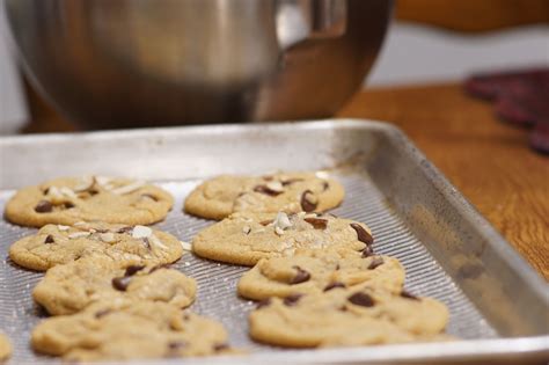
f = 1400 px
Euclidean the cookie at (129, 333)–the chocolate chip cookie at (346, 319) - 8.3 centimetres.
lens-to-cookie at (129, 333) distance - 52.2 centimetres.
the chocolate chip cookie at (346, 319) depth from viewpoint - 53.6 centimetres.
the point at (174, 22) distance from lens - 69.9 centimetres.
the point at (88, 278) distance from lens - 58.8 centimetres.
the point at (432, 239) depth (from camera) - 62.2 centimetres.
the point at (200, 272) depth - 61.8 centimetres.
